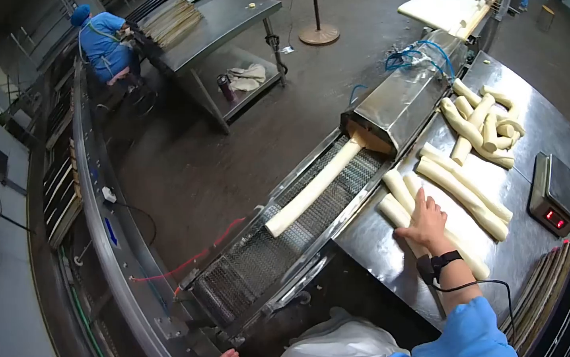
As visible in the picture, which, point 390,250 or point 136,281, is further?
point 136,281

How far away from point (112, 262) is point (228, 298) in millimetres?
458

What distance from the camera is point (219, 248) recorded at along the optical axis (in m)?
0.697

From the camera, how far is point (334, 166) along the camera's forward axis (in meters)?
0.701

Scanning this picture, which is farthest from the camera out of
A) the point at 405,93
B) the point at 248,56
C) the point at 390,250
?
the point at 248,56

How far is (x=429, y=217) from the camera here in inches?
20.68

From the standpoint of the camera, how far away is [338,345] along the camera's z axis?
15.92 inches

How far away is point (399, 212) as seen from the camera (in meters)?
0.584

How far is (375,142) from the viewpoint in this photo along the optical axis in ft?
2.181

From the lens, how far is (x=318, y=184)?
27.26 inches

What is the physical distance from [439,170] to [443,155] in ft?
0.232

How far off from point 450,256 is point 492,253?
0.972 ft

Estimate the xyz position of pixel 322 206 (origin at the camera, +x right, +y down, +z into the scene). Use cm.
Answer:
(10.4, 8.0, 68.2)

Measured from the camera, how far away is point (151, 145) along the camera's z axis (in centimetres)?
200.5

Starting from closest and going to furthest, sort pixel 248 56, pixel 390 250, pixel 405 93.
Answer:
1. pixel 390 250
2. pixel 405 93
3. pixel 248 56

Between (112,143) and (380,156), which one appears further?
(112,143)

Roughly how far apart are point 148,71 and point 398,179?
2.425m

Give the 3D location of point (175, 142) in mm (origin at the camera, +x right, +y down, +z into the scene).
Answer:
(-958, -303, 1962)

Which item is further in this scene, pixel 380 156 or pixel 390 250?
pixel 380 156

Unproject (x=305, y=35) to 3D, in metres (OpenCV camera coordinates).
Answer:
(0.177, -1.375, 2.068)

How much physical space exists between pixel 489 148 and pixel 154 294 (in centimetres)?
128.6

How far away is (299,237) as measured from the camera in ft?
2.159

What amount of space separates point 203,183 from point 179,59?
0.868m
